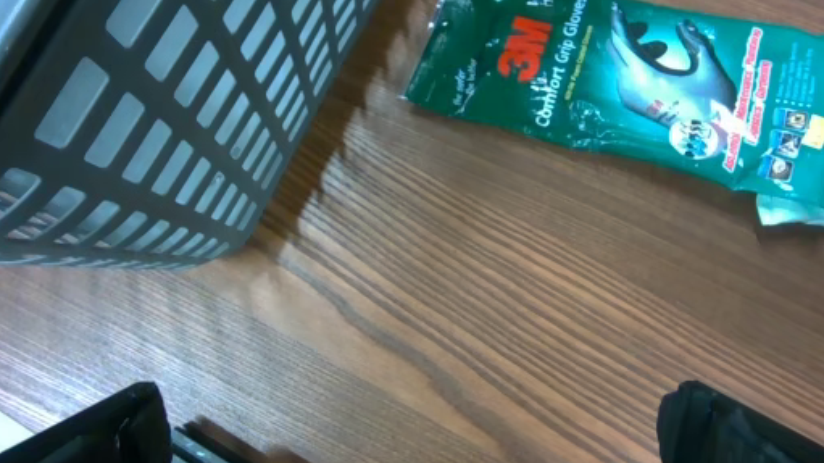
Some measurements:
Input: How far forward must the end effector still travel before its fingertips come level with the packet seen at x=702, y=94, in inches? Leave out the unit.
Output: 12.0
Input: quick check: the packet seen at x=702, y=94 left or right of the tool tip
Output: right
